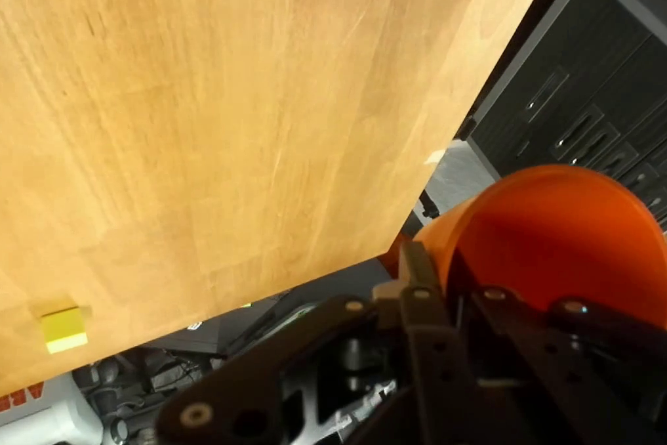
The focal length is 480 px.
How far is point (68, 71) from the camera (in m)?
0.273
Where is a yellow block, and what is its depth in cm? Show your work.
Pixel: (62, 323)
Opposite edges: (59, 312), (69, 348)
Size in the image = √((69 - 59)² + (348 - 312)²) = 37 px
Physical size ≈ 3.8 cm
Depth = focal length × physical size / size in the image = 480 × 3.8 / 37 = 49.3 cm
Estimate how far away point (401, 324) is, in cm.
11.0
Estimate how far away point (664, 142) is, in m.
1.286
